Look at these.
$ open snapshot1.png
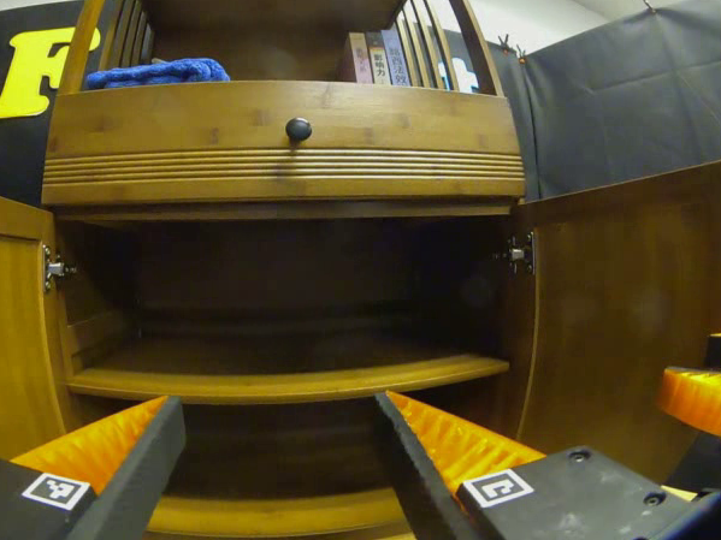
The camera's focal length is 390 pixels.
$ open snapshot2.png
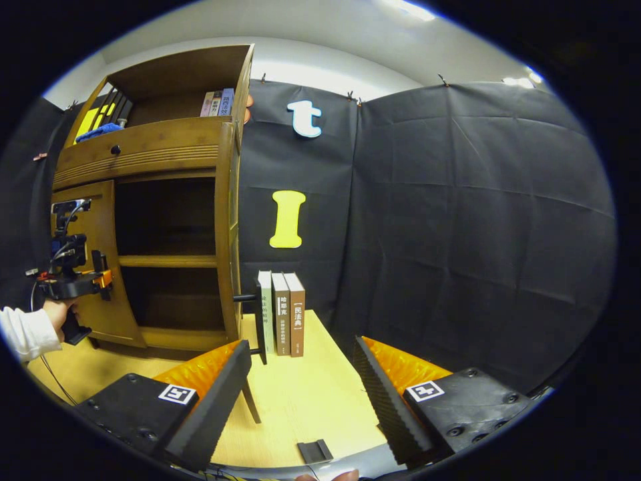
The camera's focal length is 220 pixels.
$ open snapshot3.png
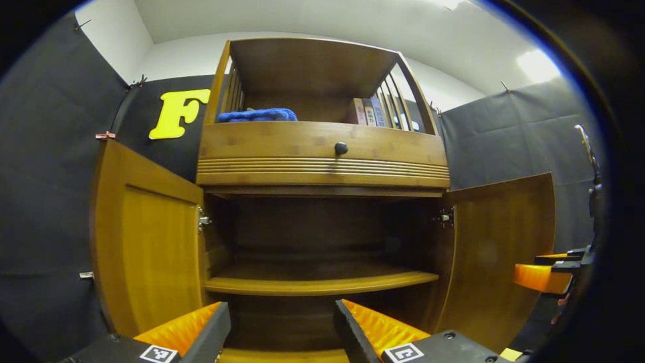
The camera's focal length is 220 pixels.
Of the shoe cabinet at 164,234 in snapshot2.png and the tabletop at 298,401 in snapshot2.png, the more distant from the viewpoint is the shoe cabinet.
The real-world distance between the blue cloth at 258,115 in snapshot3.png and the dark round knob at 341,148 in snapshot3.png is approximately 221 mm.
